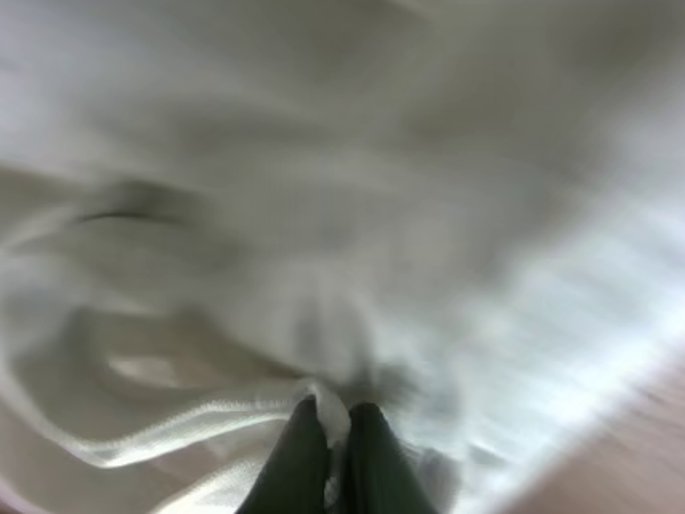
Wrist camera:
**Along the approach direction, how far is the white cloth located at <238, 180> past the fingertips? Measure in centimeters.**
3.7 centimeters more.

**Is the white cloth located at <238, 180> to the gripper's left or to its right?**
The white cloth located at <238, 180>? left.

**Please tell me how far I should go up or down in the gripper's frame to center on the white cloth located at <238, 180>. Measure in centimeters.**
Shift 3.5 centimeters up.

